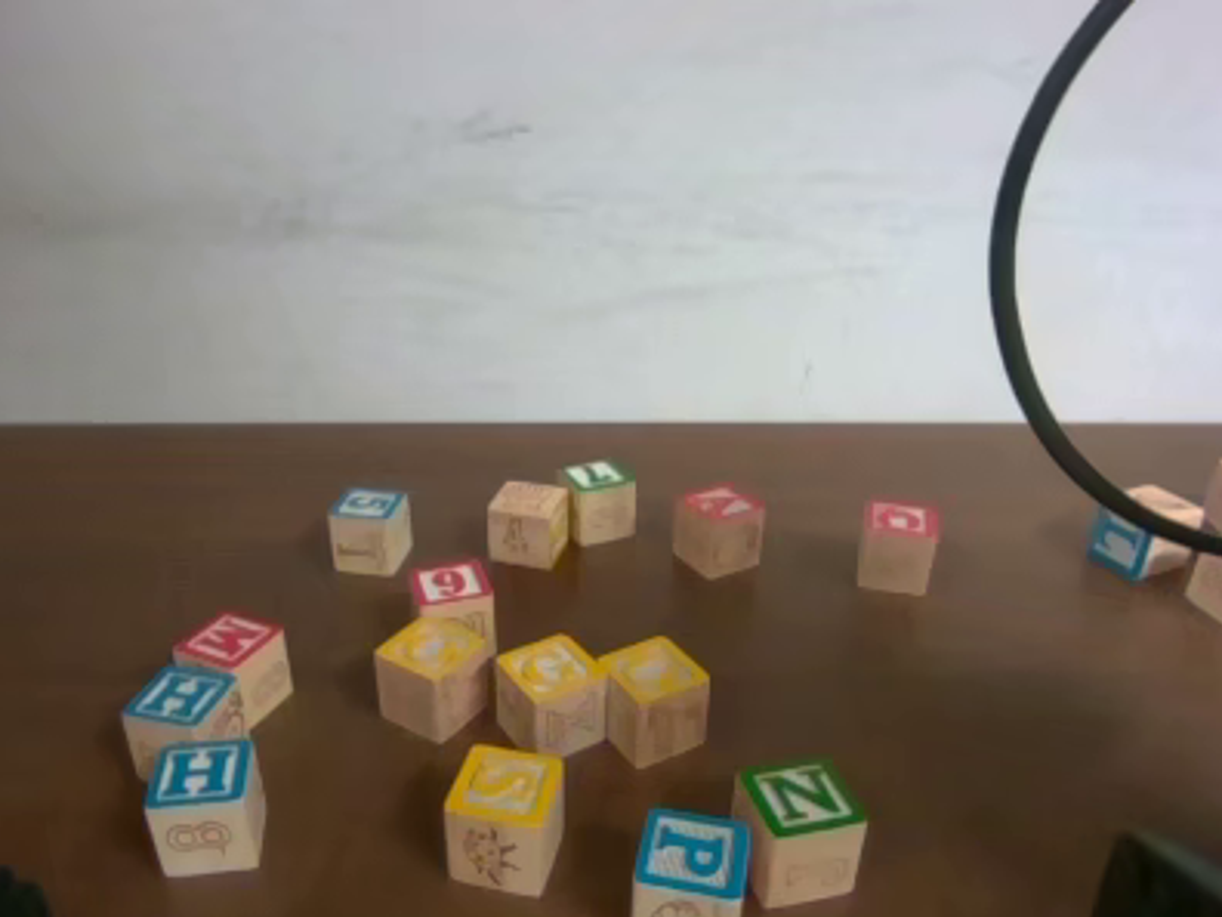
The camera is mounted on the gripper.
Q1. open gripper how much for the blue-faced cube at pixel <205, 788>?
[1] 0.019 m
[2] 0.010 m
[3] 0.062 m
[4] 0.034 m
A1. 4

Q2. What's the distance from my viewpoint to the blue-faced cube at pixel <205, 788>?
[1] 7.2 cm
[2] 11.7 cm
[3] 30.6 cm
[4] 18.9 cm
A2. 3

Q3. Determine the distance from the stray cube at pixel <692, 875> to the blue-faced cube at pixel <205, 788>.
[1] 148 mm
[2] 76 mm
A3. 1

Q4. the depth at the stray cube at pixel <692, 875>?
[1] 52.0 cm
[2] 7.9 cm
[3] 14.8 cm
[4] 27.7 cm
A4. 4

